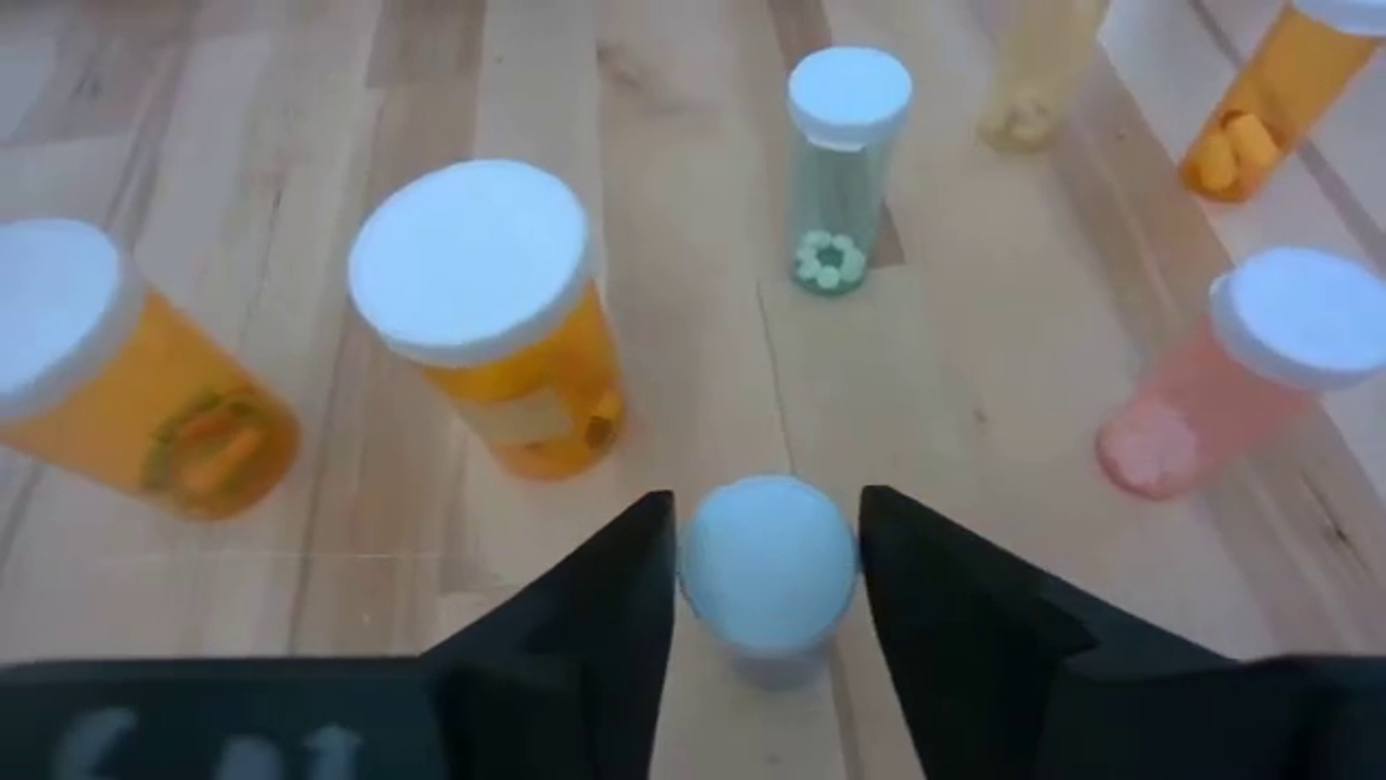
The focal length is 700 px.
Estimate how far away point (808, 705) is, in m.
0.15
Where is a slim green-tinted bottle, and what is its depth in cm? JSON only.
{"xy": [841, 161], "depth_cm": 15.6}
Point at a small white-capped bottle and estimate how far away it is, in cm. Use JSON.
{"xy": [763, 564], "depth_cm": 10.1}
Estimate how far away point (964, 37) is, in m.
0.25
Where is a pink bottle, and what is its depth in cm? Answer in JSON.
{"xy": [1235, 371], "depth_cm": 12.6}
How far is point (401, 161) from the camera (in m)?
0.24
